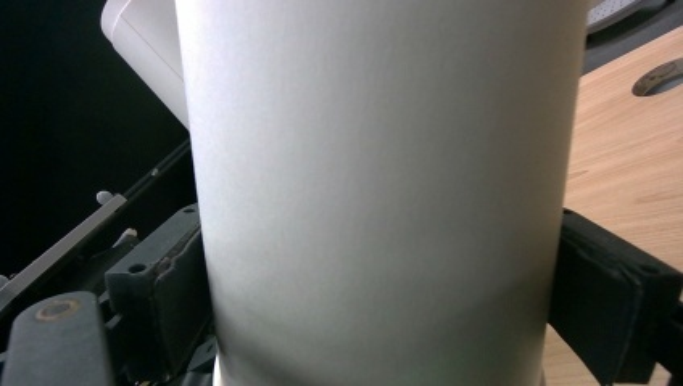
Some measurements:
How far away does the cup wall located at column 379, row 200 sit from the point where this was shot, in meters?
~0.055 meters
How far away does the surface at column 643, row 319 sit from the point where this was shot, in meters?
~0.061 meters
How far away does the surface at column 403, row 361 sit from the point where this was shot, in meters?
~0.063 meters
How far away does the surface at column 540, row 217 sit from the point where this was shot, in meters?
~0.063 meters
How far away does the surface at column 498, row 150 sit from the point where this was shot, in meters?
~0.055 meters
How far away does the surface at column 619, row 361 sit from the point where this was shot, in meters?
~0.065 meters
